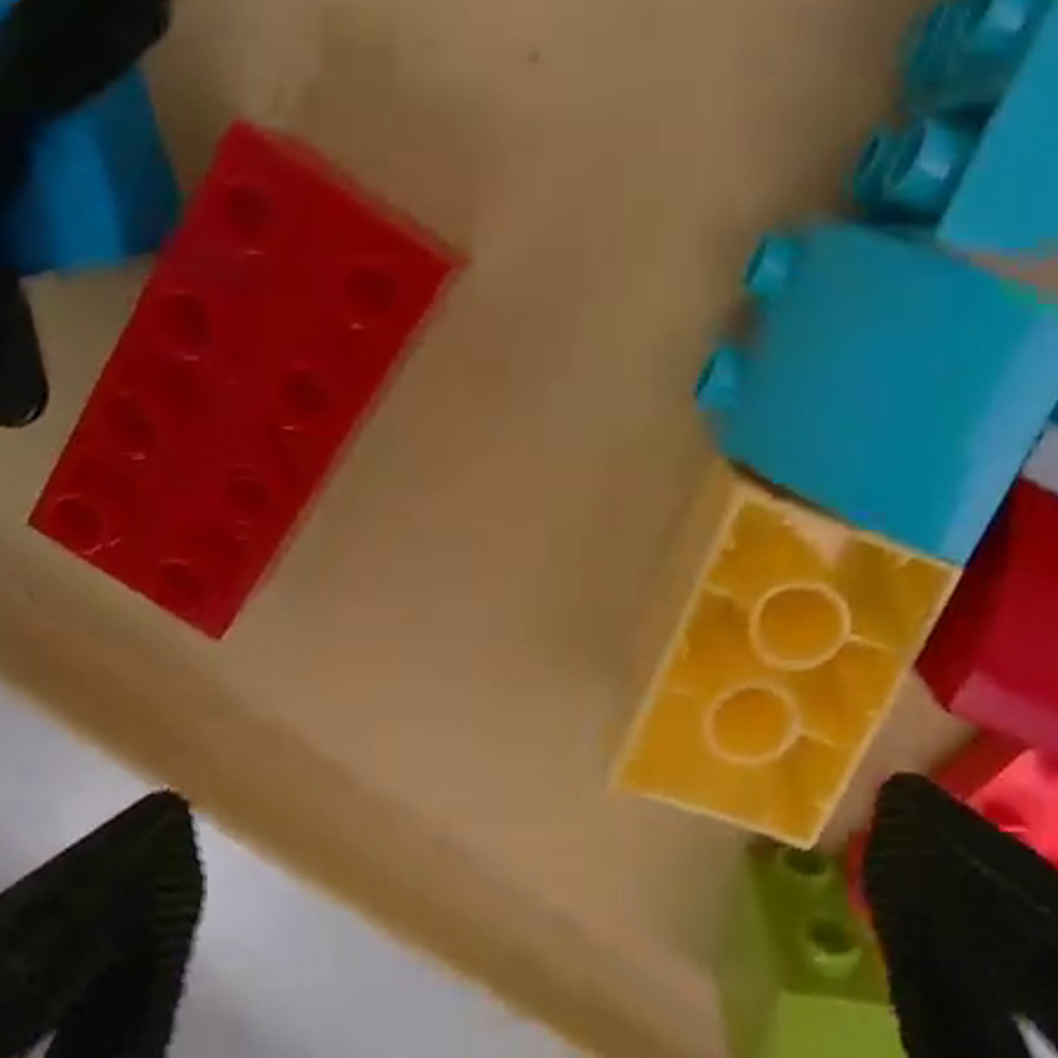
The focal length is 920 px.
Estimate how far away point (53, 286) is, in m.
0.14
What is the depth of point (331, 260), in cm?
11.8
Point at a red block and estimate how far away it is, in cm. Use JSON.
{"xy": [246, 378], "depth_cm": 12.3}
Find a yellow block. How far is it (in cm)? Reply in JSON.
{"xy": [792, 653], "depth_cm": 13.0}
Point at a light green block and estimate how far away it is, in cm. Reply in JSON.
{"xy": [807, 953], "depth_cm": 14.7}
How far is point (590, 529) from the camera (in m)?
0.15
